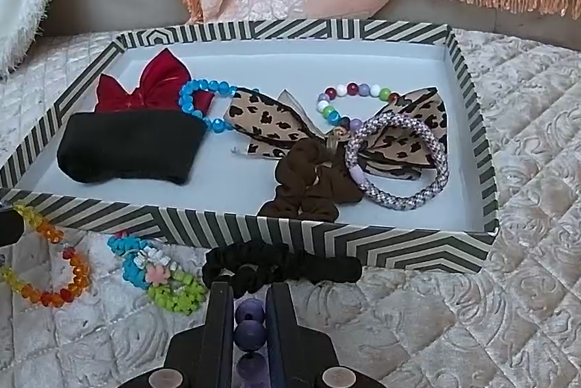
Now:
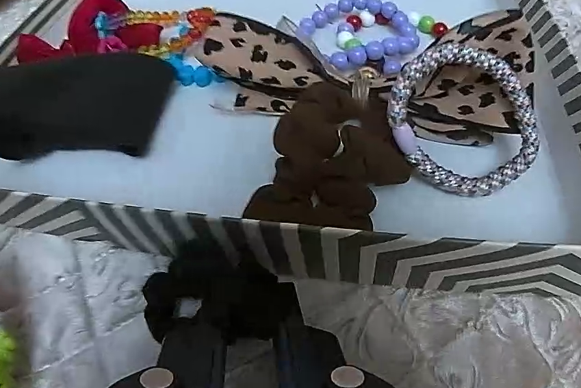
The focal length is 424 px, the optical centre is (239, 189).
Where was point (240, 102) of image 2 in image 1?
[252, 149]
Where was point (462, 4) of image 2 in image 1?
[419, 73]
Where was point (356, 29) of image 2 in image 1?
[332, 98]
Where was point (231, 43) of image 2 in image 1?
[248, 109]
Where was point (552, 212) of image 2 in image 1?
[460, 219]
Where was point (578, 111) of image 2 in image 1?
[481, 153]
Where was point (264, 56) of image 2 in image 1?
[269, 119]
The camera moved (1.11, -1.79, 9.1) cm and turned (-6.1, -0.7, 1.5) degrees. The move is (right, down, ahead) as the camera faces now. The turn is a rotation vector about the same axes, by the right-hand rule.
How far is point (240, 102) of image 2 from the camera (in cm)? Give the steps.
Same point in image 1: (252, 149)
Lens distortion: small
Corrected for the turn = (252, 149) rotated by (6.1, 0.7, -1.5) degrees = (256, 102)
Shift in x = 256 - 240 = 16 px
Pixels from centre = 256 - 239 = 17 px
Depth = (focal length · move right - pixels from centre · move ahead) / shift = (424 · 1.11 - 17 · 9.1) / 16 = (470.64 - 154.7) / 16 = 315.94 / 16 = 19.7 cm
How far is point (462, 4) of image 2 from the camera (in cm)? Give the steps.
Same point in image 1: (419, 73)
Lens distortion: too large to triangulate
Depth by eye ≈ 22.3 cm
